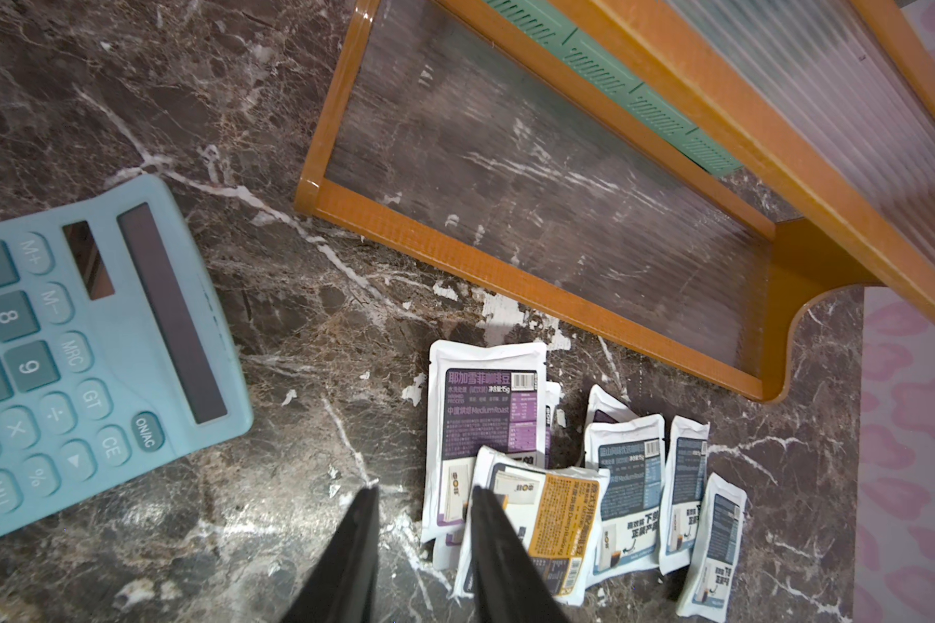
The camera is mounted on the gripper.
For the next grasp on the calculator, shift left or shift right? left
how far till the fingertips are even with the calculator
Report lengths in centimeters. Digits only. 6.6
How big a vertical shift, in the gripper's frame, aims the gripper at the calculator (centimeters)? 0.4 up
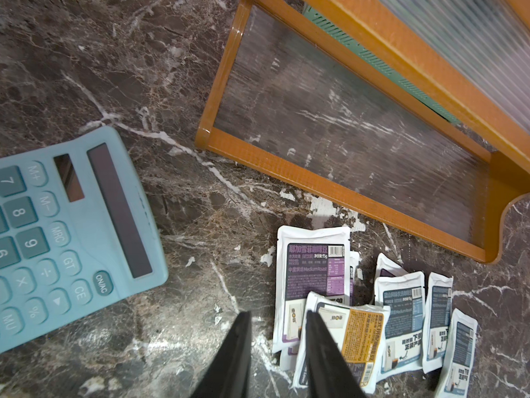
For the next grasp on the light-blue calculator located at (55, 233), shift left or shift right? left
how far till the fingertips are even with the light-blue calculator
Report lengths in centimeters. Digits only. 6.8
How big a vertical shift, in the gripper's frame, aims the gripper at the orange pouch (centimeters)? 15.6 down
